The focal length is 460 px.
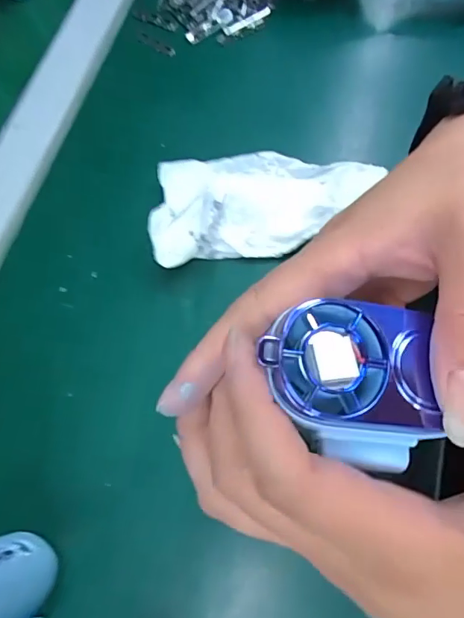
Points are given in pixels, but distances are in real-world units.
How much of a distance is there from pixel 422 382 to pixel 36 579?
0.693ft

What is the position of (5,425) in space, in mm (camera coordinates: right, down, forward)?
(-141, 71, 316)

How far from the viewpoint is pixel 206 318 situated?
0.302m

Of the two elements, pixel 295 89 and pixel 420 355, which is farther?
pixel 295 89

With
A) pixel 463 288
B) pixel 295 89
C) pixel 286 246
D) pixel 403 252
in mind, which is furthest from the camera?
pixel 295 89

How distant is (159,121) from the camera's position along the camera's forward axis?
0.376 m

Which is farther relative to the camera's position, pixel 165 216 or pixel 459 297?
pixel 165 216

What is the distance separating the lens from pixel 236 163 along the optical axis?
305mm

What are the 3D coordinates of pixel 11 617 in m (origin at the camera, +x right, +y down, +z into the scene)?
(-0.094, 0.131, 0.226)

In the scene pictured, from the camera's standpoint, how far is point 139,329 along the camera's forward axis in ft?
0.993

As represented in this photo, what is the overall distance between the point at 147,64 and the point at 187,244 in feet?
0.619

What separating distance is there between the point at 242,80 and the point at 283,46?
0.044m

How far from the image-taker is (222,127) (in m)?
0.379

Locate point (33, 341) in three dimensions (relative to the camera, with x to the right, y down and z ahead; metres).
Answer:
(-0.130, 0.019, 0.324)

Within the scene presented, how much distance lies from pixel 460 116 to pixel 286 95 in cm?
22.2

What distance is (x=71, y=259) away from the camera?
318mm

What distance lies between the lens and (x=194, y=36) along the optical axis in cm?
35.5

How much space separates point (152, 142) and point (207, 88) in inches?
2.52

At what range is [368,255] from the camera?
0.505 ft

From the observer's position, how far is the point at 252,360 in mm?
138

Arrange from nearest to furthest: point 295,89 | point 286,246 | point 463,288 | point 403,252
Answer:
point 463,288
point 403,252
point 286,246
point 295,89

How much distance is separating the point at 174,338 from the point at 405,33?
12.01 inches

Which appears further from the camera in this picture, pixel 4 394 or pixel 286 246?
pixel 4 394
